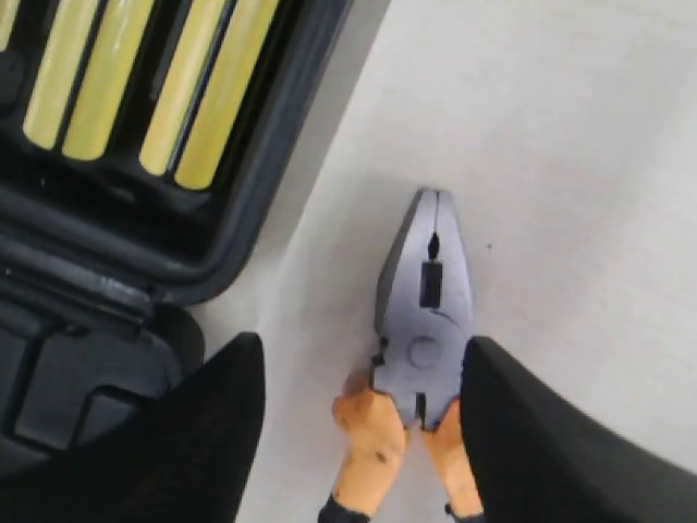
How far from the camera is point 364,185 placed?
14.5cm

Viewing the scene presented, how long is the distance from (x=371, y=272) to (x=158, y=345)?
2.29 inches

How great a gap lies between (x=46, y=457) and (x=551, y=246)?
0.153 metres

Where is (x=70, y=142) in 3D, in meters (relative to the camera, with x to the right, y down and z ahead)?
(-0.061, -0.022, 0.120)

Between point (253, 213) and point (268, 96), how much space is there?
25 millimetres

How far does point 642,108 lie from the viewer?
0.142m

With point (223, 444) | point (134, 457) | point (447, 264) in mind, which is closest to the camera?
point (134, 457)

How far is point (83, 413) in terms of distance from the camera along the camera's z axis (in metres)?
0.150

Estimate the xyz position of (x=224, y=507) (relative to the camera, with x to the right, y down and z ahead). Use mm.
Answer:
(-21, 45, 92)

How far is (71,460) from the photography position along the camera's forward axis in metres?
0.067

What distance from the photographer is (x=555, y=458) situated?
7.1cm

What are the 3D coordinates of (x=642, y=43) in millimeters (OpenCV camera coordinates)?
(76, -51, 139)

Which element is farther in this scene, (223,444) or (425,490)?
(425,490)

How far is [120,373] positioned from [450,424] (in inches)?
3.56

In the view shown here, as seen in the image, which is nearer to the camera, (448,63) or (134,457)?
(134,457)

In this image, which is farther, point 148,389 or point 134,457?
point 148,389

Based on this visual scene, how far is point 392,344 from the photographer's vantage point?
0.140 meters

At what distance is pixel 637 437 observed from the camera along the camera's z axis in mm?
160

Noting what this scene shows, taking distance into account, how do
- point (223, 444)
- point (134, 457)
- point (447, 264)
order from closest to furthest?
point (134, 457)
point (223, 444)
point (447, 264)

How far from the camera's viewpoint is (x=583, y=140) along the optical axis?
0.143 metres

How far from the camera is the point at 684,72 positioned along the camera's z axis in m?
0.141

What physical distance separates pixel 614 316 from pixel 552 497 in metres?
0.096
